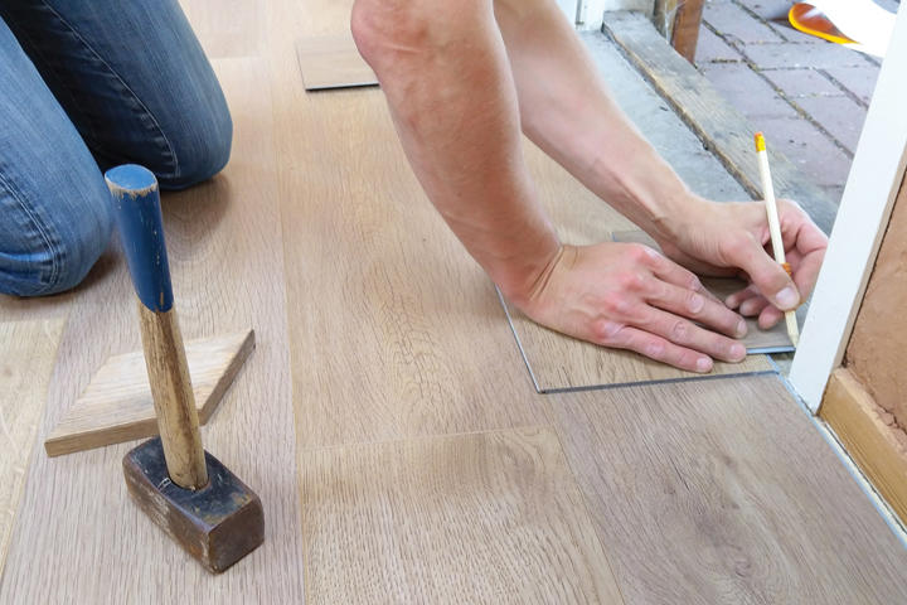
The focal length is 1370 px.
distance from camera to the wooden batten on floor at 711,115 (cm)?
Around 150.6 cm.

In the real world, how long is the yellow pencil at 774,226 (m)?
Roughly 0.181 m.

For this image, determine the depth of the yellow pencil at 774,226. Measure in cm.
The depth is 115.0 cm.

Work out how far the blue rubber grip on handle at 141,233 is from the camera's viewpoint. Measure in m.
Its depth is about 0.847 m.

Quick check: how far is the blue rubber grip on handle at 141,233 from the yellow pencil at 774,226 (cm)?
Close to 55.2 cm.

